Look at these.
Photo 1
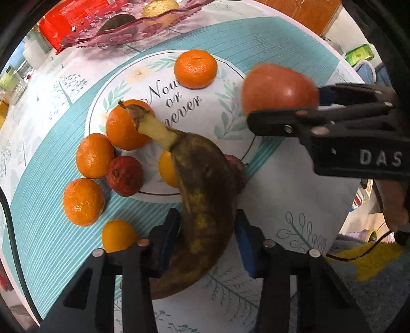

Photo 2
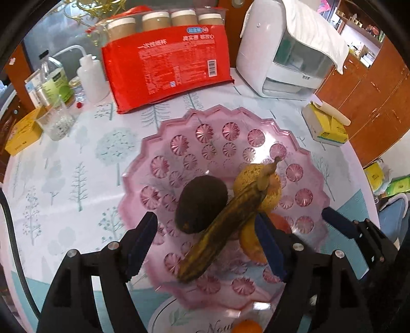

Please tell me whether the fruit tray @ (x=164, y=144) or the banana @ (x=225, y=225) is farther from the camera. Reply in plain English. The farther one is the fruit tray.
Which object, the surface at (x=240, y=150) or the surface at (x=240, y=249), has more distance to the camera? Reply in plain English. The surface at (x=240, y=150) is further away.
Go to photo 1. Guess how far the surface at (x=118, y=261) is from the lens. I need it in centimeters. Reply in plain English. It's 6.4 cm away.
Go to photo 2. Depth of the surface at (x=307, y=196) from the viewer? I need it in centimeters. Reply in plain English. Approximately 20.3 cm.
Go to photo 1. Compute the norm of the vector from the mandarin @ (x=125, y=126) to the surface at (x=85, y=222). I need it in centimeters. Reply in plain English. Approximately 8.4 cm.
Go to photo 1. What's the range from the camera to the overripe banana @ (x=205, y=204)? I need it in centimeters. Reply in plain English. It's roughly 8.7 cm from the lens.
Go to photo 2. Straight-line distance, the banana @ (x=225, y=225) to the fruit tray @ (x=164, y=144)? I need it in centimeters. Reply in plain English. I'd say 13.0 cm.
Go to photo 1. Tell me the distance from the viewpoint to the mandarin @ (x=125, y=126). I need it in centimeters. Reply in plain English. That's 10.8 cm.
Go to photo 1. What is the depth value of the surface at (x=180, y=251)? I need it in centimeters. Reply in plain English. It's 9.5 cm away.
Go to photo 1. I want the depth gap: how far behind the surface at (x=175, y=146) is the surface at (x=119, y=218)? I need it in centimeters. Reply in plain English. About 4.0 cm further away.
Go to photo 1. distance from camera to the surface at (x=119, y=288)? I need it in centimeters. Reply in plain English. Roughly 10.7 cm from the viewpoint.
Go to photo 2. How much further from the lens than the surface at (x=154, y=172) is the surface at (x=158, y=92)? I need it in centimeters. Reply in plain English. 8.3 cm behind.
